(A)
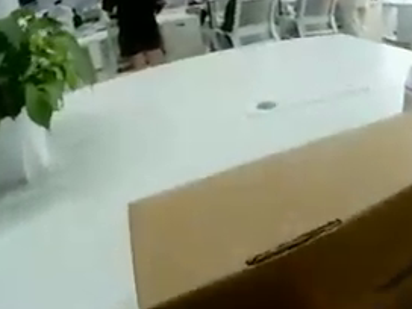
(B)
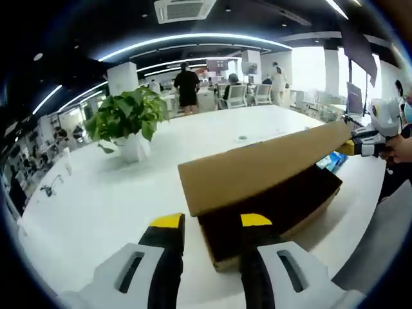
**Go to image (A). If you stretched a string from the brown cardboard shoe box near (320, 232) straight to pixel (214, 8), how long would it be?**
130.1 inches

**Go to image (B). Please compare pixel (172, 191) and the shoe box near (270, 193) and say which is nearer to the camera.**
The shoe box near (270, 193)

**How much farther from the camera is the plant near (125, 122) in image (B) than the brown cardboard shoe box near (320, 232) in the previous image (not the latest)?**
11.5 inches

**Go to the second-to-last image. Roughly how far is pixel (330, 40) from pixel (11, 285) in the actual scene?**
48.1 inches

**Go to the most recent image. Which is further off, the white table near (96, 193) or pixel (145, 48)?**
Pixel (145, 48)

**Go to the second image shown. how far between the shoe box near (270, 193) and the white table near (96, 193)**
22.4 inches

